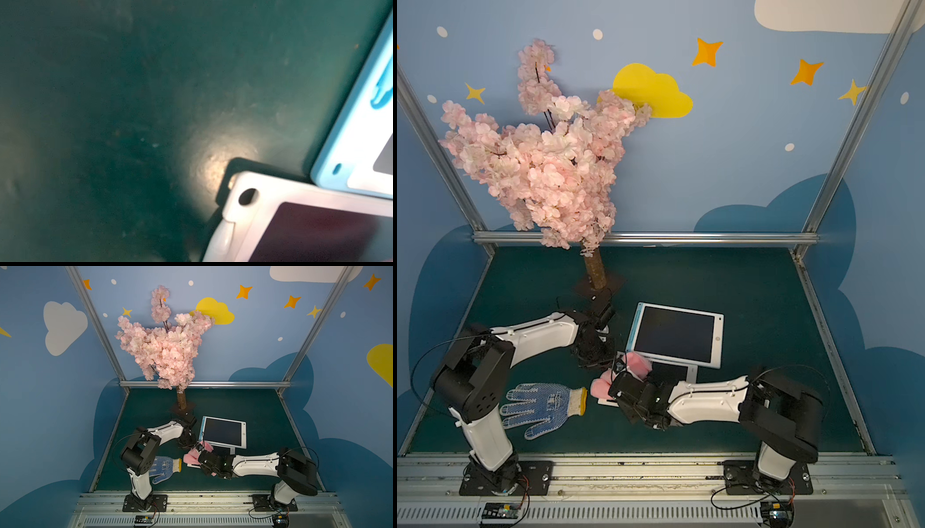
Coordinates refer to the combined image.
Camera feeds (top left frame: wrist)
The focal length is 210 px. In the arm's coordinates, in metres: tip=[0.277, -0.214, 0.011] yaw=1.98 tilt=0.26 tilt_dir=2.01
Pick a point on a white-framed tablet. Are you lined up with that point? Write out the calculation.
White-framed tablet: at (303, 241)
Spot straight below the gripper: (210, 256)
Gap right in the image ≈ 0.042 m
Gap up in the image ≈ 0.002 m
Image right, in the arm's axes = (cos(yaw), sin(yaw)) = (cos(1.98), sin(1.98)) = (-0.398, 0.917)
Image up, in the arm's axes = (-sin(yaw), cos(yaw)) = (-0.917, -0.398)
Move = gap right · image right + gap up · image up = 0.042 · (-0.398, 0.917) + 0.002 · (-0.917, -0.398) = (-0.019, 0.038) m
Goal = tip + move = (0.277, -0.214) + (-0.019, 0.038) = (0.258, -0.176) m
Distance to move = √((-0.019)² + 0.038²) = 0.042 m
Lined up (within 0.02 m)? 0.042 ≥ 0.02, so no
